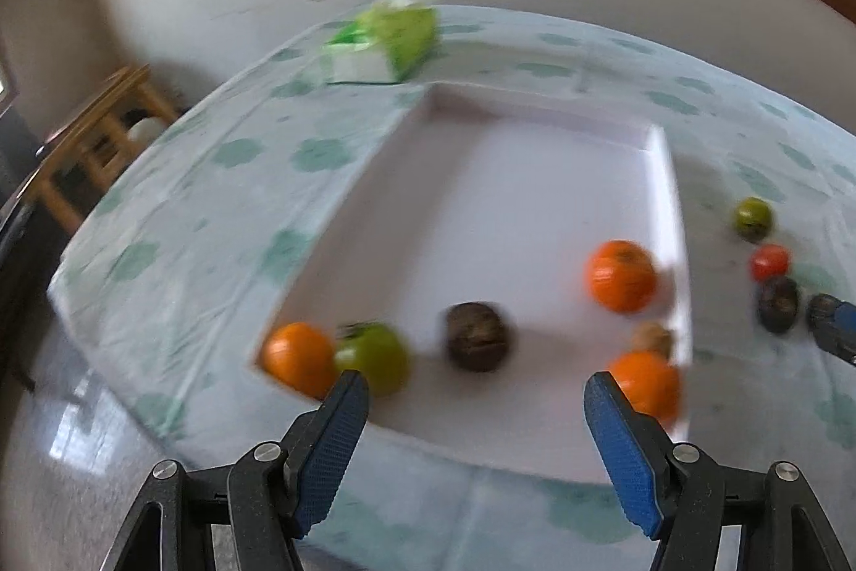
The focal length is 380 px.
camera-to-red tomato at (769, 260) distance (mm) = 208
the dark brown round fruit at (478, 335) aperture needed (mm) = 31
larger camera distance the green tomato at (372, 349) or the white tray = white tray
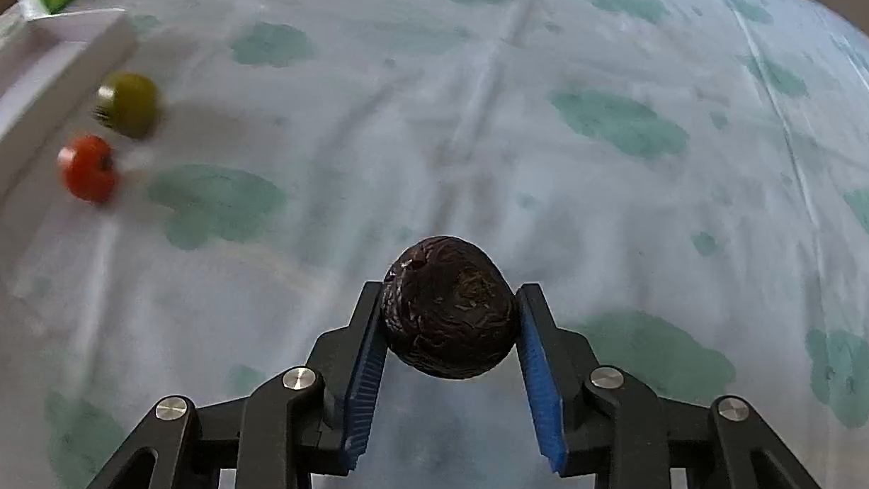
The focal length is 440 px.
camera-to-dark fruit at (451, 322) distance (mm) = 102
the dark fruit at (451, 322) aperture needed (mm) = 34
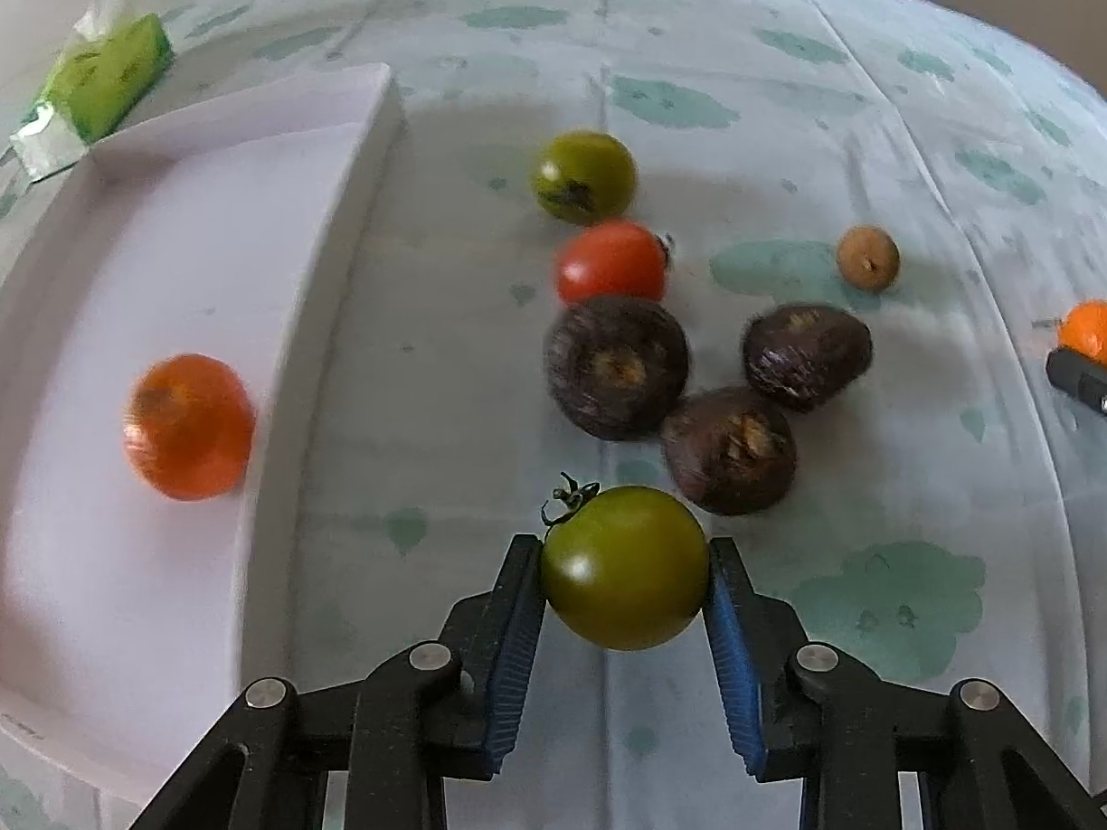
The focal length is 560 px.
camera-to-smooth orange at (188, 417) distance (mm) = 113
the green tomato at (625, 568) aperture needed (mm) = 33
